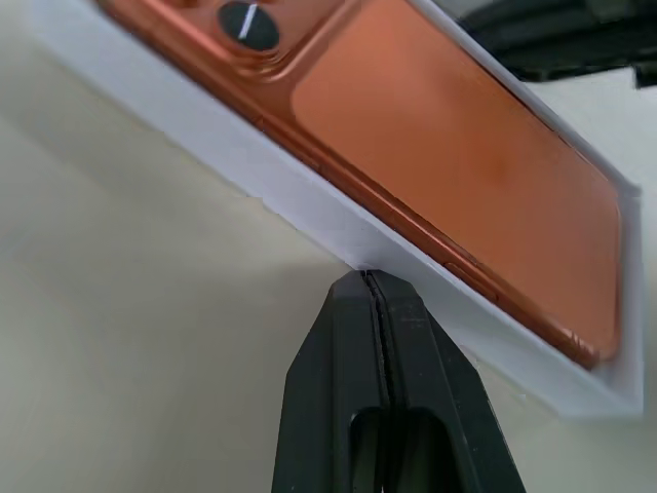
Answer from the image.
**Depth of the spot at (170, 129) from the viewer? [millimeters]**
96 mm

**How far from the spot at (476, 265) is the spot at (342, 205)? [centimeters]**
3 cm

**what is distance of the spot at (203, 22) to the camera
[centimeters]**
8 cm

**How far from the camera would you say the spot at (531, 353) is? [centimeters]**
10 cm

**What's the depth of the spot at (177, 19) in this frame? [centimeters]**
8 cm

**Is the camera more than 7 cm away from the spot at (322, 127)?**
yes

